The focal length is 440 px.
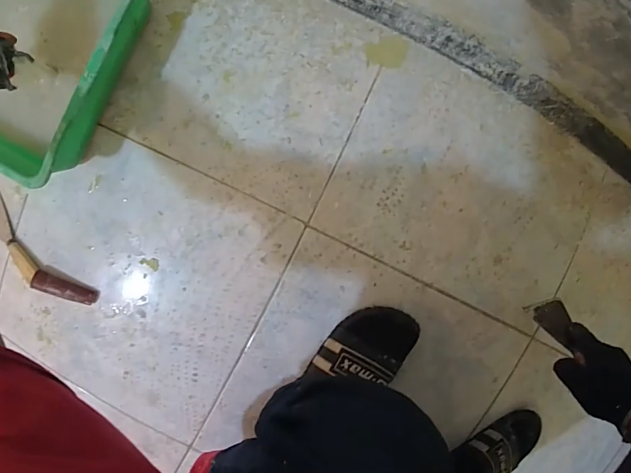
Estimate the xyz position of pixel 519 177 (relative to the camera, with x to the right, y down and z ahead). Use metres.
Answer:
(0.294, -0.080, 0.571)

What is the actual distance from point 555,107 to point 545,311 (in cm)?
27.1

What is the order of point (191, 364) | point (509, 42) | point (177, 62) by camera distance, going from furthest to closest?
point (191, 364) > point (177, 62) > point (509, 42)

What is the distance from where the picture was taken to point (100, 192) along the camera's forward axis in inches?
21.83

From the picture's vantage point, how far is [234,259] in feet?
1.889

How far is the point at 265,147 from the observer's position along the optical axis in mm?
556

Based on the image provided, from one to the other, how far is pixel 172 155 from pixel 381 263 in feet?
1.034

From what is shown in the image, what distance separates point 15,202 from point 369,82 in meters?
0.557

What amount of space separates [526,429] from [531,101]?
0.491 meters

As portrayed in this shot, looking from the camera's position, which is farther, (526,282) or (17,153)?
(526,282)

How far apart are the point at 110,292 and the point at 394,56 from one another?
0.517m

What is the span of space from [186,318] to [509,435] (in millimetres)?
526

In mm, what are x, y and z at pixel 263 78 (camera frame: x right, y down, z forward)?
(-64, -207, 543)

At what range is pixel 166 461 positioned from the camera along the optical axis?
2.031 feet

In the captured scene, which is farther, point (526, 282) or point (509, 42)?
point (526, 282)

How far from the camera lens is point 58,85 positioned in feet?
1.601

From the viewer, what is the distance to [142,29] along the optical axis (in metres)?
0.520

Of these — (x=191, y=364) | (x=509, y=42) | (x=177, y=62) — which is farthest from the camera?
(x=191, y=364)

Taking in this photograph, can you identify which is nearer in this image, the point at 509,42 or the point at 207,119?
the point at 509,42

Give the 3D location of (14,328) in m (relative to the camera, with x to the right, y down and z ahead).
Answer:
(-0.483, 0.159, 0.575)

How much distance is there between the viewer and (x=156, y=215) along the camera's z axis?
56.3 cm

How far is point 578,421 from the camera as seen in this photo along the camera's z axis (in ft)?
2.066

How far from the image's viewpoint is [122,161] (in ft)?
1.803
